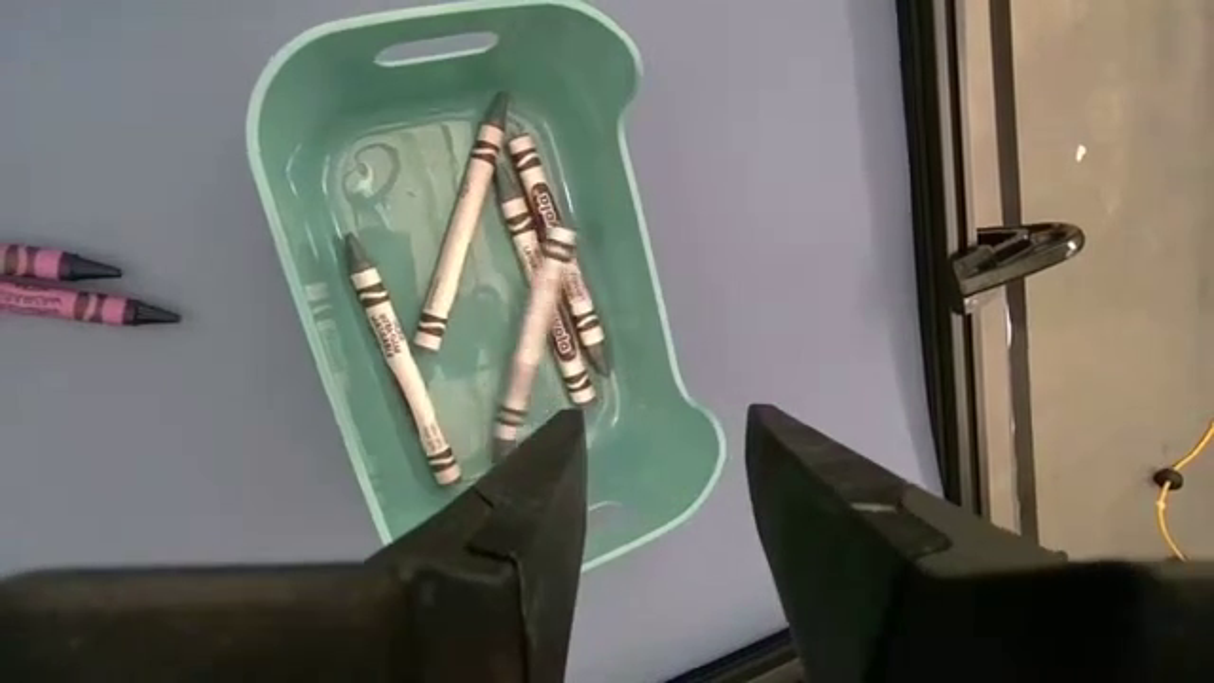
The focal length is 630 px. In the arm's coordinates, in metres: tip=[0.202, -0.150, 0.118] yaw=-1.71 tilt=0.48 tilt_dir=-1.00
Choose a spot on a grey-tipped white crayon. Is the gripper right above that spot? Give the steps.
Grey-tipped white crayon: pixel (365, 276)
Where the gripper would land: (506, 373)
Offset right in the picture ≈ -0.047 m
Offset up in the picture ≈ 0.034 m
Picture right, in the arm's axes = (cos(yaw), sin(yaw)) = (cos(-1.71), sin(-1.71)) = (-0.139, -0.990)
Picture up, in the arm's axes = (-sin(yaw), cos(yaw)) = (0.990, -0.139)
Move = offset right * picture right + offset up * picture up = -0.047 * (-0.139, -0.990) + 0.034 * (0.990, -0.139) = (0.040, 0.042) m
New position = tip + move = (0.202, -0.150) + (0.040, 0.042) = (0.242, -0.108) m
Length of the move = sqrt(0.040^2 + 0.042^2) = 0.058 m
Lined up (within 0.02 m)? 0.058 >= 0.02, so no
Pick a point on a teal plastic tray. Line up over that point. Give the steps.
Teal plastic tray: pixel (372, 93)
Where the gripper would land: (506, 373)
Offset right in the picture ≈ -0.044 m
Offset up in the picture ≈ 0.087 m
Picture right, in the arm's axes = (cos(yaw), sin(yaw)) = (cos(-1.71), sin(-1.71)) = (-0.139, -0.990)
Picture up, in the arm's axes = (-sin(yaw), cos(yaw)) = (0.990, -0.139)
Move = offset right * picture right + offset up * picture up = -0.044 * (-0.139, -0.990) + 0.087 * (0.990, -0.139) = (0.092, 0.031) m
New position = tip + move = (0.202, -0.150) + (0.092, 0.031) = (0.294, -0.119) m
Length of the move = sqrt(0.092^2 + 0.031^2) = 0.097 m
Already lined up (within 0.02 m)? 0.097 >= 0.02, so no
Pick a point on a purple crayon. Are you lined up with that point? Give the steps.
Purple crayon: pixel (82, 306)
Where the gripper would land: (506, 373)
Offset right in the picture ≈ -0.122 m
Offset up in the picture ≈ 0.024 m
Picture right, in the arm's axes = (cos(yaw), sin(yaw)) = (cos(-1.71), sin(-1.71)) = (-0.139, -0.990)
Picture up, in the arm's axes = (-sin(yaw), cos(yaw)) = (0.990, -0.139)
Move = offset right * picture right + offset up * picture up = -0.122 * (-0.139, -0.990) + 0.024 * (0.990, -0.139) = (0.041, 0.117) m
New position = tip + move = (0.202, -0.150) + (0.041, 0.117) = (0.243, -0.033) m
Length of the move = sqrt(0.041^2 + 0.117^2) = 0.124 m
Lined up (within 0.02 m)? 0.124 >= 0.02, so no
